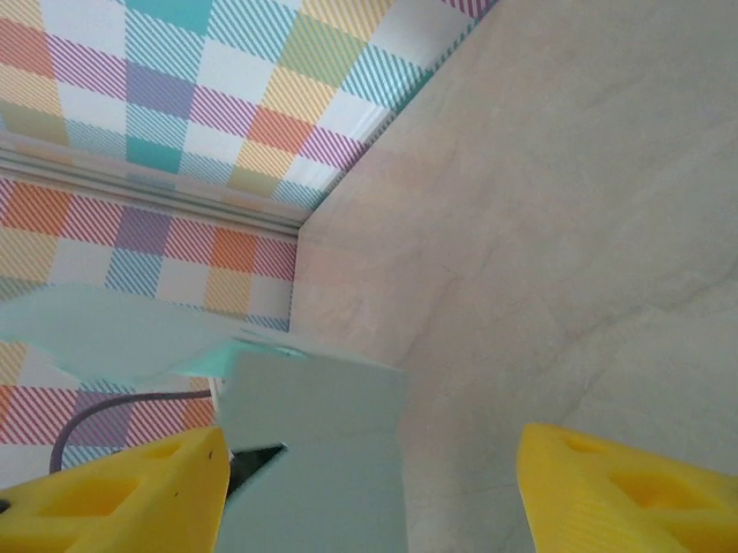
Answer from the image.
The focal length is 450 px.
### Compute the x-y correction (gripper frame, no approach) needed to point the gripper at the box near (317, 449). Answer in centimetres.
2.4 cm left / 10.0 cm down

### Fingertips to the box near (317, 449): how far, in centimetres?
13.8 cm

